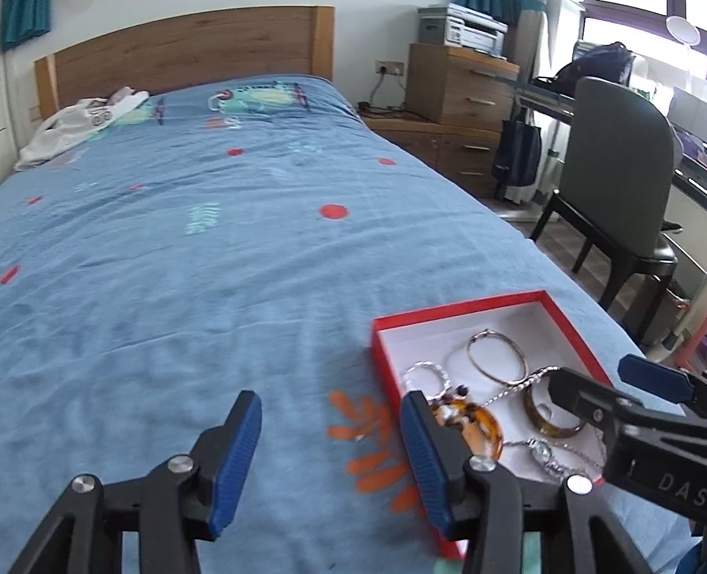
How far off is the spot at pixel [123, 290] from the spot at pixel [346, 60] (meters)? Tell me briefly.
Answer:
That's roughly 1.746 m.
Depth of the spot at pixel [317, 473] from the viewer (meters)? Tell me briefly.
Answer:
It's 0.217 m away.
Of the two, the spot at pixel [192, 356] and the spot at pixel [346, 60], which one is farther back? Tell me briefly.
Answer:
The spot at pixel [346, 60] is the farther one.
